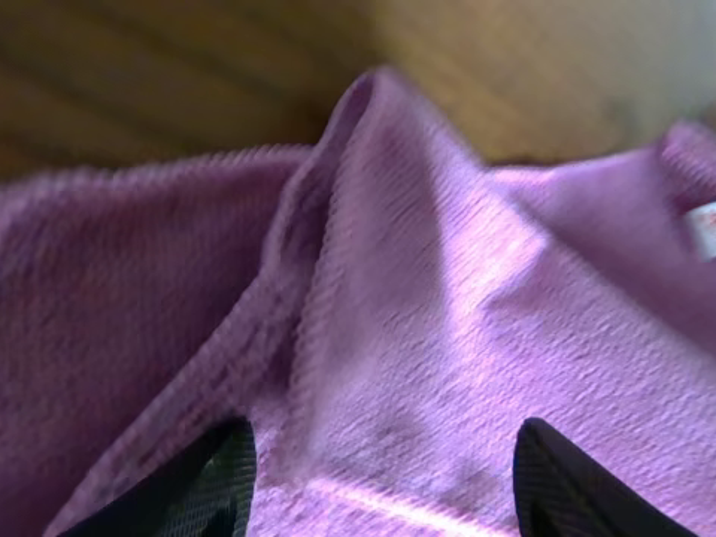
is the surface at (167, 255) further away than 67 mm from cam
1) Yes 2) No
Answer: 1) Yes
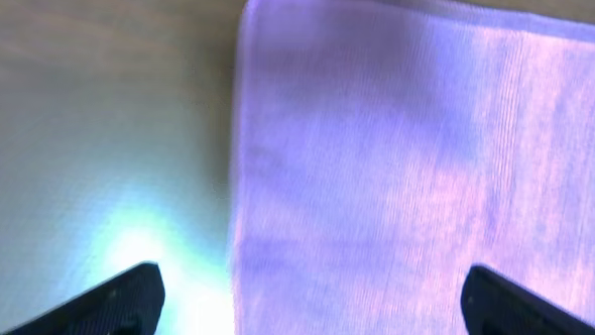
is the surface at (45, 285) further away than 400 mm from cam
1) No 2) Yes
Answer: 1) No
